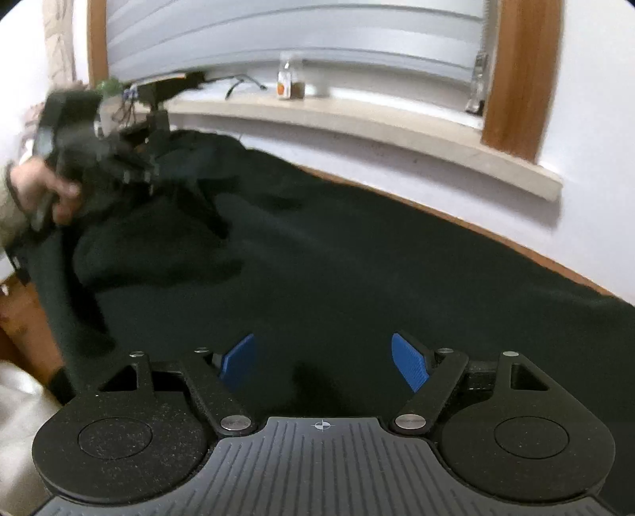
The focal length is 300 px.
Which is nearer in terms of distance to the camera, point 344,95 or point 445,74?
point 445,74

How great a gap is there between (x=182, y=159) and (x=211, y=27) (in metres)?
0.37

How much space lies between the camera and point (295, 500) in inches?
1.48

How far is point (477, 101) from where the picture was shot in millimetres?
319

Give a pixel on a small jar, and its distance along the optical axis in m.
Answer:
(290, 81), 0.424 m

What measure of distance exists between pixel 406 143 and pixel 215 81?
0.51m

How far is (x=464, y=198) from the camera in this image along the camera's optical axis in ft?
1.17

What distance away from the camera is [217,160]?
0.43m

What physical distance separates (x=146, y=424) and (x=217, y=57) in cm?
71.5

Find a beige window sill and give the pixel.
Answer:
(357, 115)

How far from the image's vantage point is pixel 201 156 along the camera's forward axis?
1.432ft

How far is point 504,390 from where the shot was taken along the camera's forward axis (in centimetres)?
6.3

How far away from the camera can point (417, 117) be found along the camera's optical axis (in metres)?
0.38

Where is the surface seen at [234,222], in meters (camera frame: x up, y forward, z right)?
(0.050, 0.318, -0.101)

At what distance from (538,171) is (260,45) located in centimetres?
52.3

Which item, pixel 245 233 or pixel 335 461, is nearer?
pixel 335 461

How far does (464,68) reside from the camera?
30.8 cm

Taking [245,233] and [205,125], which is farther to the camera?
[205,125]

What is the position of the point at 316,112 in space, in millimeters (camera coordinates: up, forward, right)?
(218, 379, -12)
